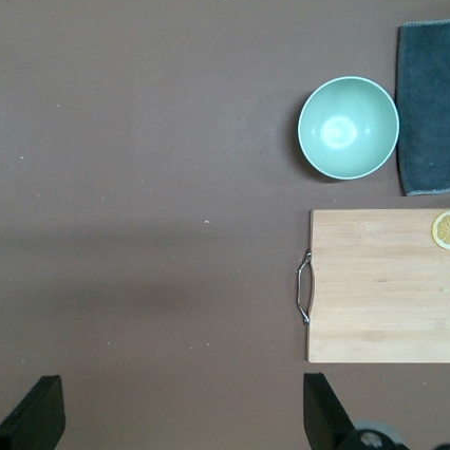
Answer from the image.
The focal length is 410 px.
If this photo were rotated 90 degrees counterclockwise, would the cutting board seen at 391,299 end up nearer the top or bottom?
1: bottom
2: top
2
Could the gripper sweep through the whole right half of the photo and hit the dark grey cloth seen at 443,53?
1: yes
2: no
1
